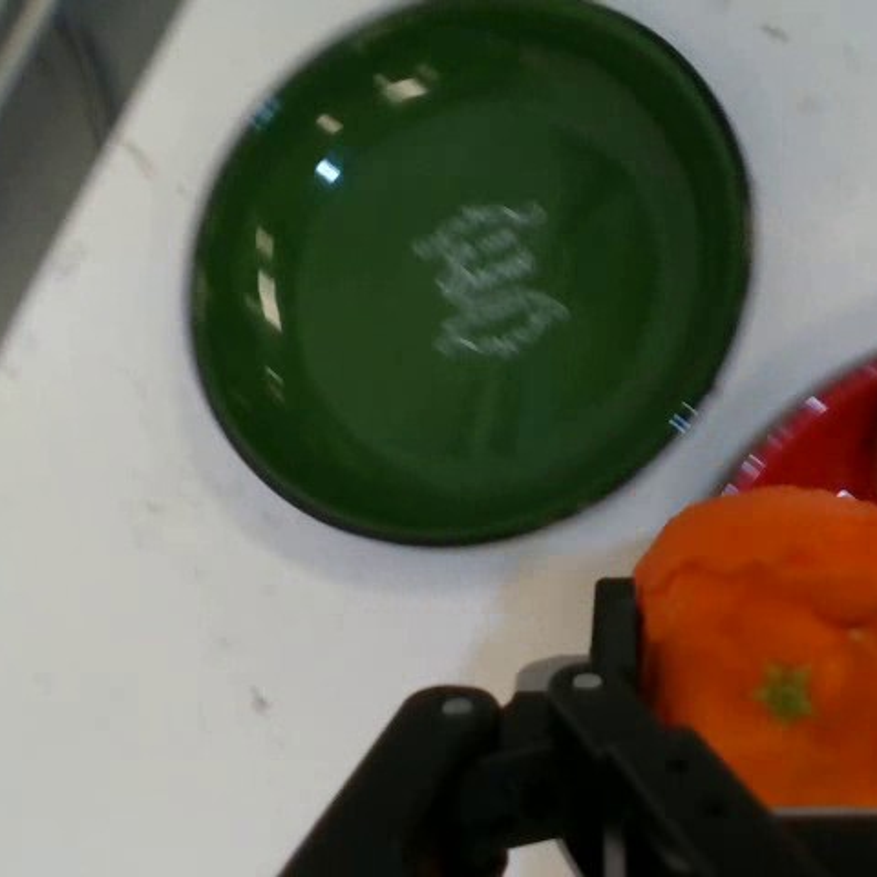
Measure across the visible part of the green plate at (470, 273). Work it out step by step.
Actual span ≈ 21.9 cm
Opposite edges: (194, 272), (748, 272)
Span in pixels = 748 − 194 = 554 px
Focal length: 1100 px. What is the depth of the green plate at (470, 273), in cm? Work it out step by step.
Distance = focal length × actual span ÷ span in pixels = 1100 × 21.9 ÷ 554 = 43.5 cm
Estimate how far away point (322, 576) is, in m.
0.44
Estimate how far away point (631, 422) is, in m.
0.42
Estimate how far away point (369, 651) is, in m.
0.43
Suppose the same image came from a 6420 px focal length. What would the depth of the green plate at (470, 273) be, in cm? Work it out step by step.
Distance = focal length × actual span ÷ span in pixels = 6420 × 21.9 ÷ 554 = 253.8 cm
